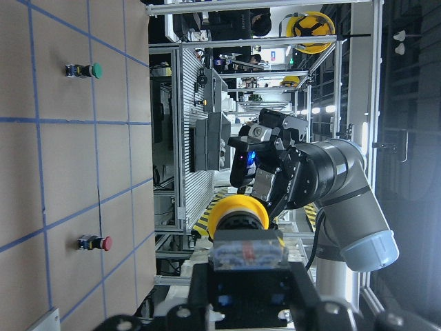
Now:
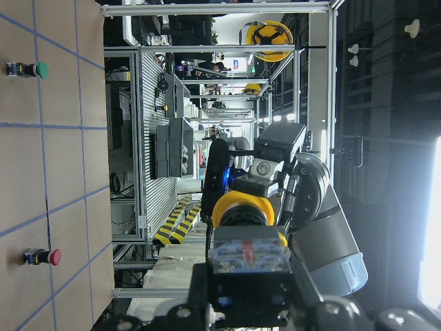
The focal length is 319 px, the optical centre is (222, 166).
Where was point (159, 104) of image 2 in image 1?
[198, 98]
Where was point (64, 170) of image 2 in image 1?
[113, 163]
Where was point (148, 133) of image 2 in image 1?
[188, 127]
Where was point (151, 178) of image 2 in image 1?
[190, 171]
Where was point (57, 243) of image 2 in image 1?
[107, 231]
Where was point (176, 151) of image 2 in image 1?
[214, 145]
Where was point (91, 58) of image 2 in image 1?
[137, 57]
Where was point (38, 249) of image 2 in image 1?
[92, 236]
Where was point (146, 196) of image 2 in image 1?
[185, 188]
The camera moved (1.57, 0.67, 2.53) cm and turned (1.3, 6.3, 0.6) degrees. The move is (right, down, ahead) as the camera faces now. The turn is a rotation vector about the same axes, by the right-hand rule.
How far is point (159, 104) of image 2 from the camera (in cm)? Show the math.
Match in image 1: (198, 98)
Lens distortion: small
With the camera's turn undone = (198, 98) rotated by (-1.3, -6.3, -0.6) degrees = (162, 105)
Shift in x = 162 - 159 = 3 px, too small to triangulate
Depth ~ 224.6 cm
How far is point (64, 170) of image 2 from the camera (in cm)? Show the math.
Match in image 1: (113, 163)
Lens distortion: small
With the camera's turn undone = (113, 163) rotated by (-1.3, -6.3, -0.6) degrees = (72, 172)
Shift in x = 72 - 64 = 8 px, too small to triangulate
Depth ~ 99.1 cm
